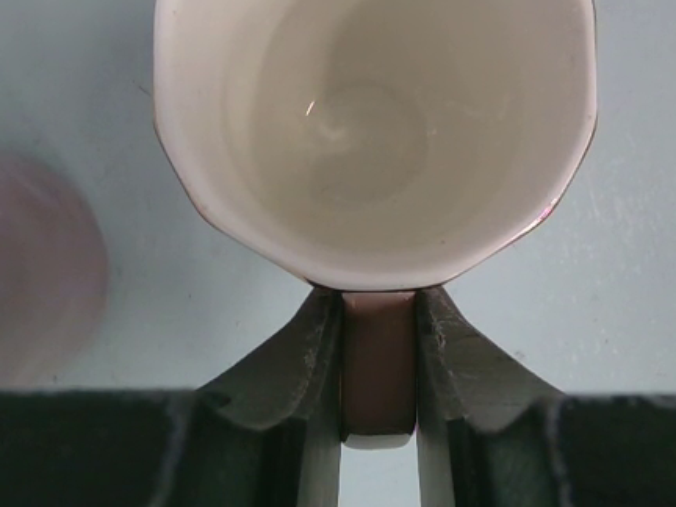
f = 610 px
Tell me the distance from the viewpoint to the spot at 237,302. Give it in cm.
Roughly 23 centimeters from the viewpoint.
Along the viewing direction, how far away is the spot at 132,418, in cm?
I'd estimate 4 centimeters.
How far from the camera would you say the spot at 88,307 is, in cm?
The camera is 21 centimeters from the spot at 88,307.
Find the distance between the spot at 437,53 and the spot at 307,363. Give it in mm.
approx 104 millimeters
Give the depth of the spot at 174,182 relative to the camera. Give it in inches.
9 inches.
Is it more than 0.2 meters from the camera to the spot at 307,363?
No
